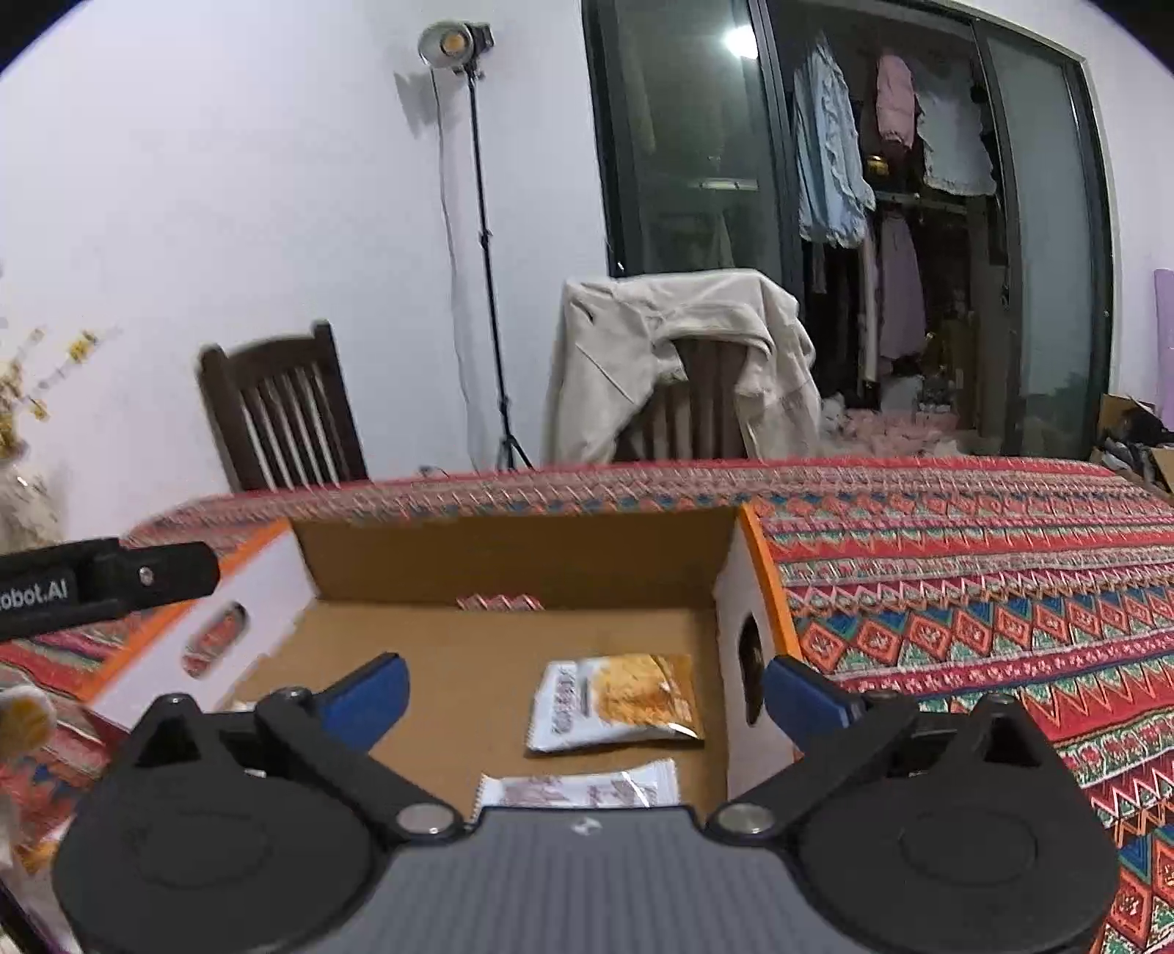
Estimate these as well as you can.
**If I'm looking through this camera, how far away is the cracker packet seen at (637, 697)?
A: 15 centimetres B: 9 centimetres C: 6 centimetres D: 25 centimetres**
D

**wondering how long the cracker packet seen at (637, 697) is
A: 15 centimetres B: 8 centimetres C: 4 centimetres D: 2 centimetres**
B

